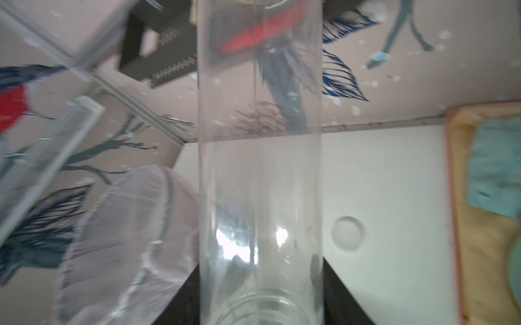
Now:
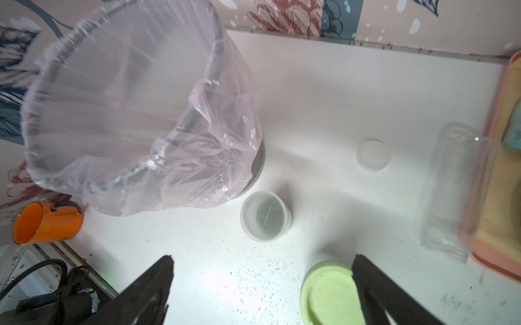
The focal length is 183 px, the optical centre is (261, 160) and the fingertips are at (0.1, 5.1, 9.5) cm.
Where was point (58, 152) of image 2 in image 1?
[77, 299]
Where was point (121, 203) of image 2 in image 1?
out of view
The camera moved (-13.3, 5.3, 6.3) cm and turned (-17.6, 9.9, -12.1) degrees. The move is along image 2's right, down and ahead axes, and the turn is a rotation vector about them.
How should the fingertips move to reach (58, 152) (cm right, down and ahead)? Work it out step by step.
In image 1: (77, 299)
Lens distortion: small, but non-square pixels can throw off triangulation
Depth ≈ 18.7 cm
Right of the camera = (x − centre x) × depth / focal length = (58 − 261) × 18.7 / 183 = -20.7 cm
Down from the camera = (y − centre y) × depth / focal length = (152 − 160) × 18.7 / 183 = -0.8 cm
From the fingertips = (right, down, depth) − fingertips = (-20.7, -0.8, 18.7) − (0.1, 5.1, 9.5) = (-20.8, -5.9, 9.2) cm
Would closing now pinch that exact spot? no
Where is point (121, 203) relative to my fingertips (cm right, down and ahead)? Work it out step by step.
In image 1: out of view, so can't triangulate
Depth ≈ 15.7 cm
Right of the camera ≈ -12.1 cm
Down from the camera ≈ 3.5 cm
From the fingertips = (right, down, depth) − fingertips = (-12.1, 3.5, 15.7) − (0.1, 5.1, 9.5) = (-12.2, -1.6, 6.2) cm
Would closing now pinch that exact spot? no
